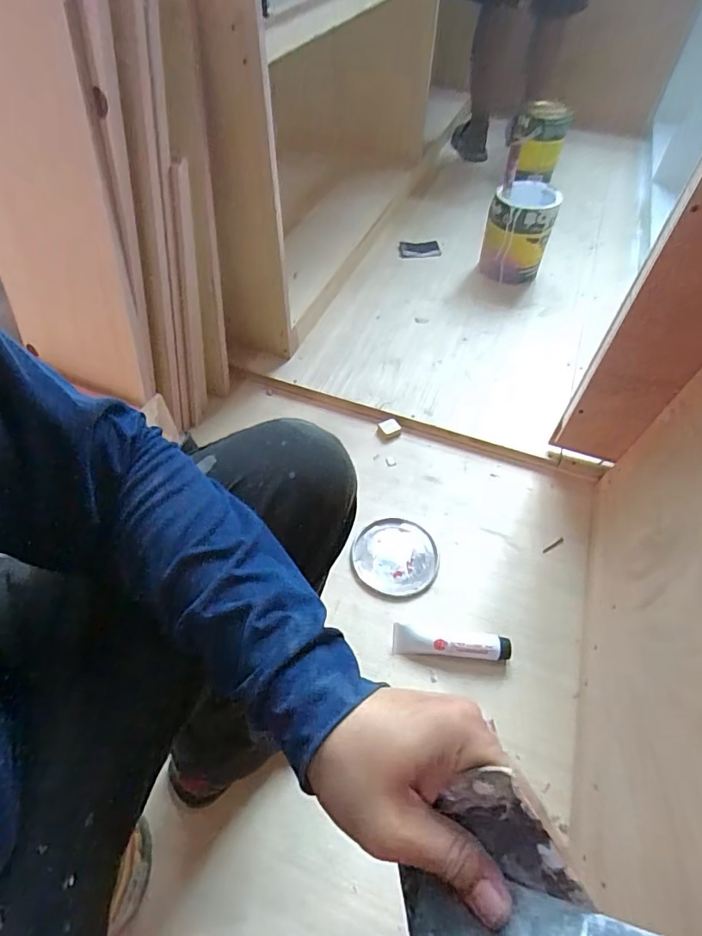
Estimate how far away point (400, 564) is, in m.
0.839
